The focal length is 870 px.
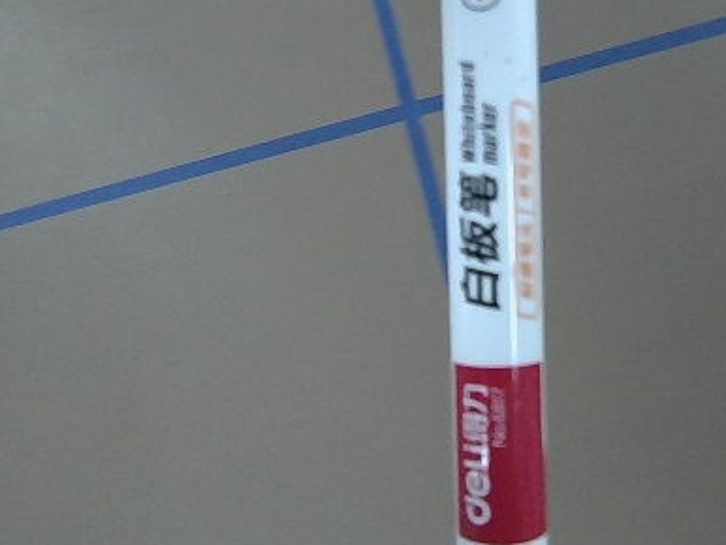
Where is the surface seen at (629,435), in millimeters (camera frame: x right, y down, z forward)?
(142, 87, 462)

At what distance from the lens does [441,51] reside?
515 millimetres

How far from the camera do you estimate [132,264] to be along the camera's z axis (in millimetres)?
543

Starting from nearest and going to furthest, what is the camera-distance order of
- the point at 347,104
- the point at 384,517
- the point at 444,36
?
the point at 444,36 < the point at 384,517 < the point at 347,104

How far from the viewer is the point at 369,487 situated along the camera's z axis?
492 millimetres

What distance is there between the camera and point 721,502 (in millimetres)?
447

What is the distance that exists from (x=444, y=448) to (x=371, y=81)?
8.57 inches

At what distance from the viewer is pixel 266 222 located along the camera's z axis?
526mm

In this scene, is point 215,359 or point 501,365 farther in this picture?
point 215,359

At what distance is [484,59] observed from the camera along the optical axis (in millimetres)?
130

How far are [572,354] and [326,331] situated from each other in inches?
5.52

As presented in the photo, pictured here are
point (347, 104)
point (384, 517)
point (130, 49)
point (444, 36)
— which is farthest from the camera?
point (130, 49)

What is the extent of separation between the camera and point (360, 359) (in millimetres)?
502

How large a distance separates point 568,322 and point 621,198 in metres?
0.076

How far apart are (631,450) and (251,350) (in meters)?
0.220

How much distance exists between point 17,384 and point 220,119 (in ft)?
0.657

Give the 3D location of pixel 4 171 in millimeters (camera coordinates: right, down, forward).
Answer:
(-226, -64, 572)

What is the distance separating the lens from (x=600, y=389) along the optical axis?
46.8 centimetres

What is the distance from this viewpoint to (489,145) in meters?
0.132

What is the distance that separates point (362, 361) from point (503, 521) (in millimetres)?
364

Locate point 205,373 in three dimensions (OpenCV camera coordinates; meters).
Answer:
(-0.090, 0.058, 0.523)

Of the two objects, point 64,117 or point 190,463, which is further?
point 64,117

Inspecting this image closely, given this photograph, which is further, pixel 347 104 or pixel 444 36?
pixel 347 104
